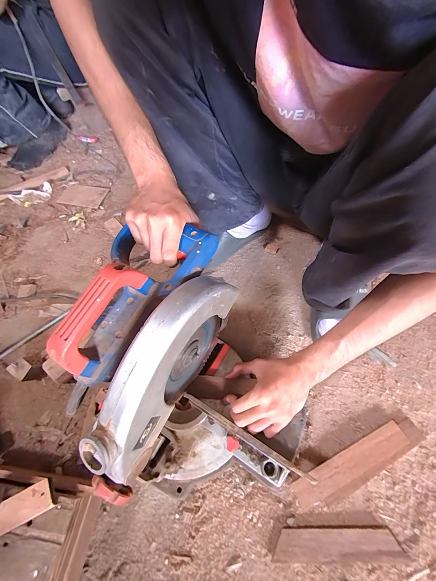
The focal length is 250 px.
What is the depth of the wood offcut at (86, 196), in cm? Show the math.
Edges: (56, 201), (109, 189)
True size ~ 17.1 cm
Apparent size = sqrt((109 - 56)**2 + (201 - 189)**2) = 54 px
Depth = focal length * true size / apparent size = 250 * 17.1 / 54 = 79.2 cm
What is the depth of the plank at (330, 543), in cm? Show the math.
Edges: (273, 554), (405, 554)
True size ~ 18.3 cm
Apparent size = 405 - 273 = 132 px
Depth = focal length * true size / apparent size = 250 * 18.3 / 132 = 34.7 cm
